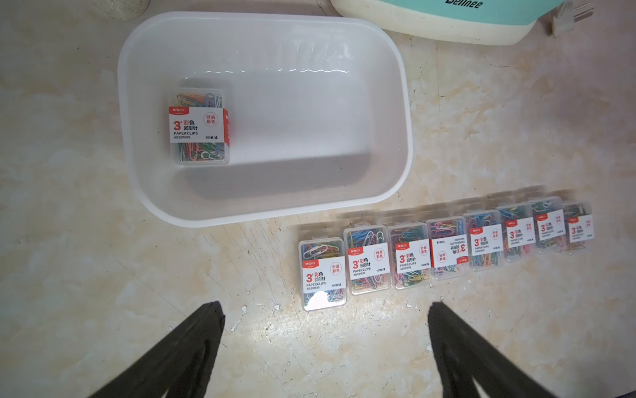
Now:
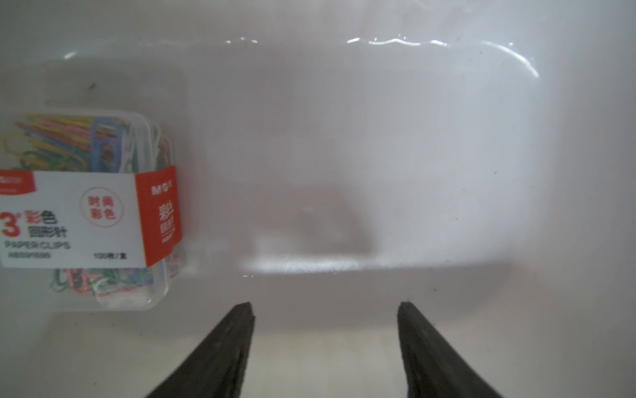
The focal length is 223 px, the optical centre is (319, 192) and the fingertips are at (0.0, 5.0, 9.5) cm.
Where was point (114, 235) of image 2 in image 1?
[214, 129]
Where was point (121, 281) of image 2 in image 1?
[211, 153]
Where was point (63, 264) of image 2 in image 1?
[194, 140]
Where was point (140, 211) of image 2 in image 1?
[223, 121]
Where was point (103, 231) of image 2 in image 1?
[210, 127]
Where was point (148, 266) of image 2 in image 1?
[224, 142]
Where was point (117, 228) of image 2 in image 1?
[215, 127]
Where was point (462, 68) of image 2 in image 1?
[333, 80]
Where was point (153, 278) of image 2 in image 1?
[224, 151]
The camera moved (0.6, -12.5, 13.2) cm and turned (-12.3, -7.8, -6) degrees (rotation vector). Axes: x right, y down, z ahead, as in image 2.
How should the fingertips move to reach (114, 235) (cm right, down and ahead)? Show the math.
In image 1: (214, 129)
Lens distortion: small
Without the rotation = (214, 129) rotated by (12.3, 7.8, 6) degrees = (251, 68)
Disparity in y = 68 − 235 = -167 px
Pixels from centre = 68 − 192 = -124 px
Depth = (focal length × move down − pixels from centre × move ahead) / disparity = (223 × (-12.5) − (-124) × 13.2) / (-167) = (-2787.5 − (-1636.8)) / (-167) = -1150.7 / (-167) = 6.9 cm
Right of the camera = (x − centre x) × depth / focal length = (114 − 319) × 6.9 / 223 = -6.3 cm
Down from the camera = (y − centre y) × depth / focal length = (235 − 192) × 6.9 / 223 = 1.3 cm
From the fingertips = (right, down, depth) − fingertips = (-6.3, 1.3, 6.9) − (0.0, 5.0, 9.5) = (-6.3, -3.7, -2.6) cm
Between the fingers? no
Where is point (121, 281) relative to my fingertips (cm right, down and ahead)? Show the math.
In image 1: (211, 153)
Lens distortion: small
Without the rotation = (211, 153) rotated by (12.3, 7.8, 6) degrees = (248, 95)
Disparity in y = 95 − 281 = -186 px
Pixels from centre = 95 − 192 = -97 px
Depth = (focal length × move down − pixels from centre × move ahead) / disparity = (223 × (-12.5) − (-97) × 13.2) / (-186) = (-2787.5 − (-1280.4)) / (-186) = -1507.1 / (-186) = 8.1 cm
Right of the camera ≈ -7.3 cm
Down from the camera ≈ 3.1 cm
From the fingertips = (right, down, depth) − fingertips = (-7.3, 3.1, 8.1) − (0.0, 5.0, 9.5) = (-7.3, -1.9, -1.4) cm
Between the fingers? no
